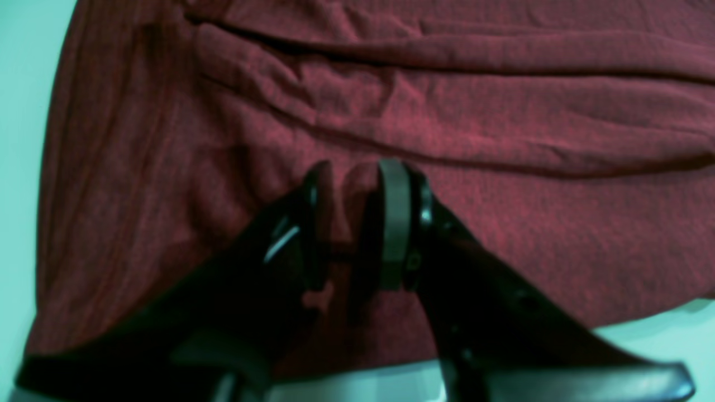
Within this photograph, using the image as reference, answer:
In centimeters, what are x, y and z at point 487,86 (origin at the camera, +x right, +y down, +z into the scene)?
(6.0, -5.7, 14.6)

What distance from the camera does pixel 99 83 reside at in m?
0.120

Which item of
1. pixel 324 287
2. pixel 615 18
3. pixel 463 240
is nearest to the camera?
pixel 463 240

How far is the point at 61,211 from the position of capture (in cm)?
10.6

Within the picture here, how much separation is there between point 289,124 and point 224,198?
0.040 m

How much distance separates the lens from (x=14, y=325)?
0.097m

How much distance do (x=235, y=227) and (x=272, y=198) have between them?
1.7cm

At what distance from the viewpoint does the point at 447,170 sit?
0.435 feet

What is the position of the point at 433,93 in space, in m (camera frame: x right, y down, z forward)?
(0.033, -0.052, 0.143)

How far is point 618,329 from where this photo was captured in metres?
0.119

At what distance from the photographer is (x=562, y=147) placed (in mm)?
138

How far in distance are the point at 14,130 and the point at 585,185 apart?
238 millimetres

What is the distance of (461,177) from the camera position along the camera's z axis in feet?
0.435

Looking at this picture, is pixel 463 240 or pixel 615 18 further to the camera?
pixel 615 18

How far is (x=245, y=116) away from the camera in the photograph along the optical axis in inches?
4.86

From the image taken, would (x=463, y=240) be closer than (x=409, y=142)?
Yes

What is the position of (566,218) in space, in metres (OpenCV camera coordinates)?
(0.089, 0.006, 0.132)

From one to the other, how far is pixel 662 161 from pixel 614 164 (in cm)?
2.6

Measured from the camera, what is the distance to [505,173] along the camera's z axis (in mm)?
135

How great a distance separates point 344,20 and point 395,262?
0.391 feet

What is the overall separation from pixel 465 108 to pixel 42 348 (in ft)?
0.599

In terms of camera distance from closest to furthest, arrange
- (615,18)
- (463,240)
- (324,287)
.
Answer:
1. (463,240)
2. (324,287)
3. (615,18)
